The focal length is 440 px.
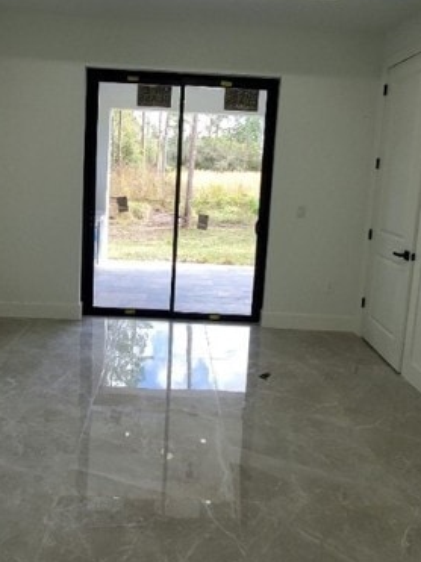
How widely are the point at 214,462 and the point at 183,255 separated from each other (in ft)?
7.93

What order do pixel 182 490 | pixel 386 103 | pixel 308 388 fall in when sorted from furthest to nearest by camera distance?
pixel 386 103
pixel 308 388
pixel 182 490

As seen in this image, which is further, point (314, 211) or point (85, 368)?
point (314, 211)

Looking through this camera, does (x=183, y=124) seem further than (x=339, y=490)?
Yes

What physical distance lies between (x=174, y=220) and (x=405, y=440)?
8.55ft

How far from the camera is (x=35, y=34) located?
11.6 ft

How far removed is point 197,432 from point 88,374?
0.98 meters

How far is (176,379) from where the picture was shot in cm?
316

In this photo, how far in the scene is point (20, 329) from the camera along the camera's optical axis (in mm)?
3848

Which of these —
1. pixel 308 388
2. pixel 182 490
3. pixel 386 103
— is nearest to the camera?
pixel 182 490

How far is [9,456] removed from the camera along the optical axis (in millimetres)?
2225

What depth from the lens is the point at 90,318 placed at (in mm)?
4243

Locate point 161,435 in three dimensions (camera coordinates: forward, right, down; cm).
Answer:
(250, -28, 82)

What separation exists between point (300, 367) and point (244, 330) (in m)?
0.82

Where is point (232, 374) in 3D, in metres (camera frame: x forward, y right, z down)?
(3.30, 0.14, 0.65)

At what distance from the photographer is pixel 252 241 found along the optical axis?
14.3 feet

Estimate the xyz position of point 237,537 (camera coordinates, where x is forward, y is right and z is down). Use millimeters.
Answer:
(1884, 94, 995)

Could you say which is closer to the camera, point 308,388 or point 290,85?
point 308,388

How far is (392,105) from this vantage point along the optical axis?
12.0ft

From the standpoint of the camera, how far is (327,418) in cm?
281

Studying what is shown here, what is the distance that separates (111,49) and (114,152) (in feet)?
3.19

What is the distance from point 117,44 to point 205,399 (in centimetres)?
304

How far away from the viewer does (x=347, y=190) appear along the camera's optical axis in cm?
411
